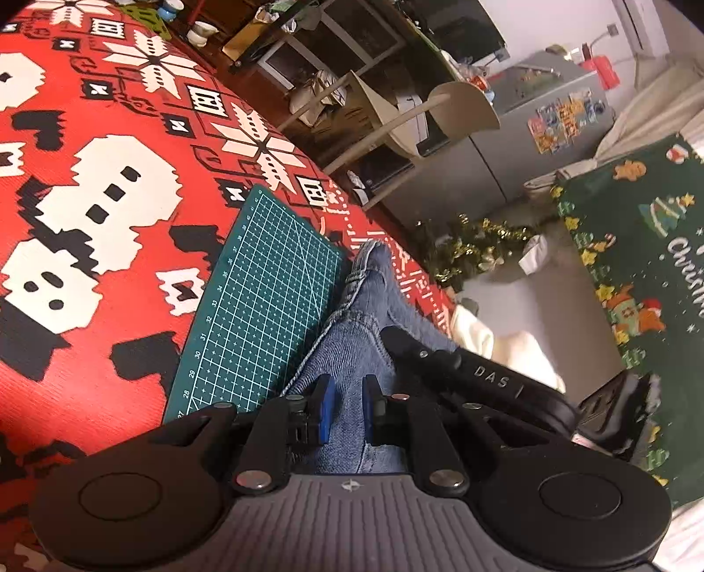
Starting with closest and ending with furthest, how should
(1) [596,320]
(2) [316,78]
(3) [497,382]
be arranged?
(3) [497,382]
(1) [596,320]
(2) [316,78]

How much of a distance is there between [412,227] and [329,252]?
5.412ft

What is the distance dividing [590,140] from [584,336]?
102.9 centimetres

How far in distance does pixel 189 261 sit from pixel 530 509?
0.573ft

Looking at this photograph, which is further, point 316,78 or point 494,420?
point 316,78

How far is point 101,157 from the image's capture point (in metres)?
0.125

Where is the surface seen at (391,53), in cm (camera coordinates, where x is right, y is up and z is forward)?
(20.8, 131.6, 131.2)

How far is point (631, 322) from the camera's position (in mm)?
838

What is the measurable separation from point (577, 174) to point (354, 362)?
1578mm

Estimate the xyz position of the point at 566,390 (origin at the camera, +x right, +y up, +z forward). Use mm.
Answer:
(845, -329, 1050)

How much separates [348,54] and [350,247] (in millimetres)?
1644

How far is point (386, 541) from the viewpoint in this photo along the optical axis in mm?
43

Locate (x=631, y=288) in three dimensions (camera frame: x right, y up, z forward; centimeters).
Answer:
(103.3, 6.7, 87.4)

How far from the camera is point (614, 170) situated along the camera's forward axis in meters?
1.042

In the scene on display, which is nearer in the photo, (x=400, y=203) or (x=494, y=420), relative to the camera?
(x=494, y=420)

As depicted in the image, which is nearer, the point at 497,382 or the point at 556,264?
the point at 497,382

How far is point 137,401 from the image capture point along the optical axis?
0.111 meters

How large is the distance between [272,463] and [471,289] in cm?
170.3

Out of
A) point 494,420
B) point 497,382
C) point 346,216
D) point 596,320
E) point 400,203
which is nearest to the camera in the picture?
point 494,420

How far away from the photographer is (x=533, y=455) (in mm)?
62

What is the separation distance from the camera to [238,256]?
0.602 ft

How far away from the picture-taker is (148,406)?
0.372ft

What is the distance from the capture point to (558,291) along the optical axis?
4.117 ft
